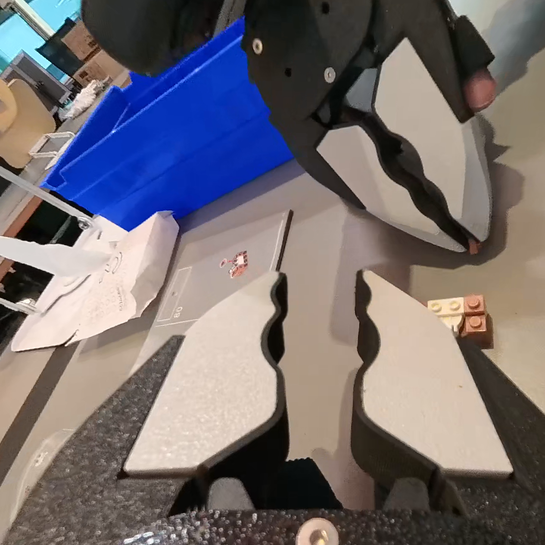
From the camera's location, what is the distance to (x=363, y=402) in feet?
0.229

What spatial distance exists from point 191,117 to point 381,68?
20.1 centimetres

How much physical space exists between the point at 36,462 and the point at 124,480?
214 millimetres

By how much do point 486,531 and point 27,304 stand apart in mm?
534

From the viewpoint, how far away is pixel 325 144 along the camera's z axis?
0.183m

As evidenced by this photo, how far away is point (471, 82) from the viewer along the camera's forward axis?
144mm

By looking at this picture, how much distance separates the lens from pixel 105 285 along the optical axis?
0.364m

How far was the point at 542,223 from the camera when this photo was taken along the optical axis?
0.512 feet

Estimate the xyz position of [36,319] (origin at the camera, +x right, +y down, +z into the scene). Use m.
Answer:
(-0.290, 0.064, 0.487)

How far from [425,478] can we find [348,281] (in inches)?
6.33

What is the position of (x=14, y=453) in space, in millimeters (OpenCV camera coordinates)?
(-223, 163, 333)

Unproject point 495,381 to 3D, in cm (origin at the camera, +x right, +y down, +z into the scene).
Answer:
(5.2, 2.5, 7.1)

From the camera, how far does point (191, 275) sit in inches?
12.84

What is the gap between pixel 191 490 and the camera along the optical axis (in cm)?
6.1

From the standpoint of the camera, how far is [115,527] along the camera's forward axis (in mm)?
55

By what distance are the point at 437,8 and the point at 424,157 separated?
2.04 inches

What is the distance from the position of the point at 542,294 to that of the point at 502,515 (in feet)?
0.417

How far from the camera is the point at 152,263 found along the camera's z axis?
345 millimetres
